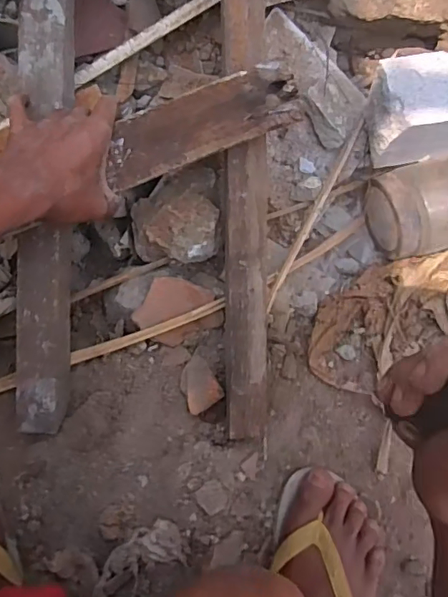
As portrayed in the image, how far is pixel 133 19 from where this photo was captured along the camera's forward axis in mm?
525

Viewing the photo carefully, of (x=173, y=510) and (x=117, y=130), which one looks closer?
(x=117, y=130)

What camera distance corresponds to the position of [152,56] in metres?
0.562

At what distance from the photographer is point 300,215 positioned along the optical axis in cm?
60.9

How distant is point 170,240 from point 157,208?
3.7cm

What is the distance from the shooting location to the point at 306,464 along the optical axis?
560mm

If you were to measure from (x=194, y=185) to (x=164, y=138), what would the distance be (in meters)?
0.104

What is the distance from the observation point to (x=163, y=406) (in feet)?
1.883

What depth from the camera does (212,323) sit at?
58.9cm

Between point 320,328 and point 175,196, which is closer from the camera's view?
point 175,196

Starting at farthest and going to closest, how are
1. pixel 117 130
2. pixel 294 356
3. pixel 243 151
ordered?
pixel 294 356
pixel 243 151
pixel 117 130

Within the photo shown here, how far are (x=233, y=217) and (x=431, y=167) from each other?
0.761 ft

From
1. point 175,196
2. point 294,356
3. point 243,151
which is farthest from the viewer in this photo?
point 294,356

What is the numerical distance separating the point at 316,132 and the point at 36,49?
0.306 m

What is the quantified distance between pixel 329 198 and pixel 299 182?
4.4 cm

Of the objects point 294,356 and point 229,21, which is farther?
point 294,356

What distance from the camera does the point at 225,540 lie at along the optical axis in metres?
0.538

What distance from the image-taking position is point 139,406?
1.881ft

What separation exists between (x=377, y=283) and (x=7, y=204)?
432mm

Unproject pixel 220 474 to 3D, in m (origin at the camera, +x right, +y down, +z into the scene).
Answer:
(-0.004, 0.173, 0.547)

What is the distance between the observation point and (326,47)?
0.557 meters

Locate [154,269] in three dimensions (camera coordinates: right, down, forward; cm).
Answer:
(-7.9, -3.5, 58.8)

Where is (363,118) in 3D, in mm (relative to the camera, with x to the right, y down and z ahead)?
(161, -208, 575)
